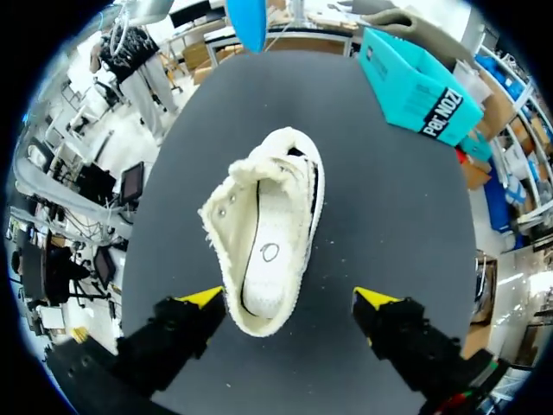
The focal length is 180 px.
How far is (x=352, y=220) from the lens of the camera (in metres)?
0.241

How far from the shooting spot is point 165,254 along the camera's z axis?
23.6 cm

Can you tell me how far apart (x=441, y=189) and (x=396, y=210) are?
135 millimetres

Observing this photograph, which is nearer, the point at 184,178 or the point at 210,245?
the point at 210,245

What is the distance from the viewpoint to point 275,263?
0.207 meters

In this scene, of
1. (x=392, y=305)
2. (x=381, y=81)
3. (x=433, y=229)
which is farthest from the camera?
(x=381, y=81)

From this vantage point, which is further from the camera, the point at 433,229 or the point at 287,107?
the point at 287,107

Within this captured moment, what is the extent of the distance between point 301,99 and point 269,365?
1.546 ft

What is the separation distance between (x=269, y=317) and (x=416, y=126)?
0.436 meters

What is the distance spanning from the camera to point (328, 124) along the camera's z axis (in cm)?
29.3

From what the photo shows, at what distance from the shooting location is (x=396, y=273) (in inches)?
8.55

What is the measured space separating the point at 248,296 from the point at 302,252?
9.3 cm

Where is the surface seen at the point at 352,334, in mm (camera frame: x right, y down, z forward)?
(86, 151, 197)

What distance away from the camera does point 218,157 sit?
0.280m

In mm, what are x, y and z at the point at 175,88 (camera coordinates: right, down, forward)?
(-1513, -1779, 1583)

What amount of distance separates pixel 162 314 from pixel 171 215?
23.8 cm

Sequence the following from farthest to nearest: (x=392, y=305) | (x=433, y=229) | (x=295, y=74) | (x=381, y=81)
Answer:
(x=295, y=74), (x=381, y=81), (x=433, y=229), (x=392, y=305)

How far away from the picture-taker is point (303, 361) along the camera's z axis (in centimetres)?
18.9

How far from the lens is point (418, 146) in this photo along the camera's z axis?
281 millimetres

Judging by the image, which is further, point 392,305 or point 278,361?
point 278,361

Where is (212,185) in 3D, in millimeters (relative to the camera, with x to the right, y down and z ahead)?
(-120, -56, 265)

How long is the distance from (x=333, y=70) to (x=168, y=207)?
525 millimetres

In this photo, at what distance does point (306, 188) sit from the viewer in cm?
17.0
